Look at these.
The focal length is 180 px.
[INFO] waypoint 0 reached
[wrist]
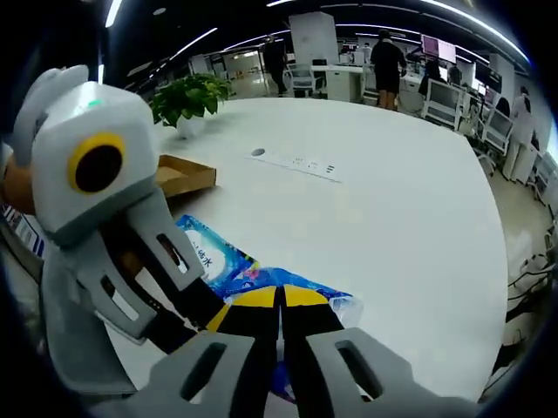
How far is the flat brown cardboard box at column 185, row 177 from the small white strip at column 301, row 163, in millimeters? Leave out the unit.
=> 260
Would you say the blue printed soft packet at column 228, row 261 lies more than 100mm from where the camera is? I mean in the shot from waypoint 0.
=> Yes.
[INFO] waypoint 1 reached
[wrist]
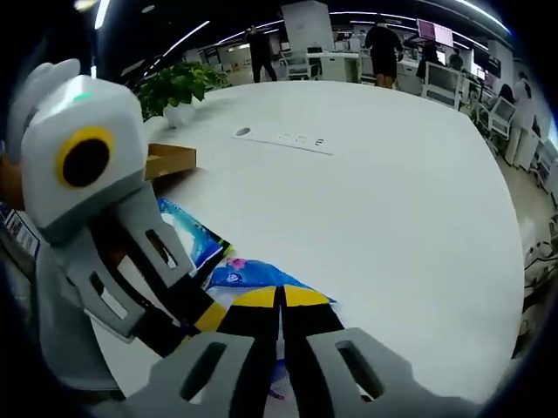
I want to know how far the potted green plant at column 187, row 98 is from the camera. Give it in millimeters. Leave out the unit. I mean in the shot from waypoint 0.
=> 570
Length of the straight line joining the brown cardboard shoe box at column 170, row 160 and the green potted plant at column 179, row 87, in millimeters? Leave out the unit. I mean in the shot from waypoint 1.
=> 452
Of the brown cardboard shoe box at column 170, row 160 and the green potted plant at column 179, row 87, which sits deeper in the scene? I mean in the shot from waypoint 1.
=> green potted plant
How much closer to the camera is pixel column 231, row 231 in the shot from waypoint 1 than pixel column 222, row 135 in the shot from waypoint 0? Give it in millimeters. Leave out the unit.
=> 412
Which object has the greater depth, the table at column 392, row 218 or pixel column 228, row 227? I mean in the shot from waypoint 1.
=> pixel column 228, row 227
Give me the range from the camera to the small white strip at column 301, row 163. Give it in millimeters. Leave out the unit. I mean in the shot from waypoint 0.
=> 425
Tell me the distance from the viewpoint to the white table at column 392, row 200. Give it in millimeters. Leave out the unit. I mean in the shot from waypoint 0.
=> 302
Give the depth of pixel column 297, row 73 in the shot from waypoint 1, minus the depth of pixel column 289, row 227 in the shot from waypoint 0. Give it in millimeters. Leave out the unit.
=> 2289
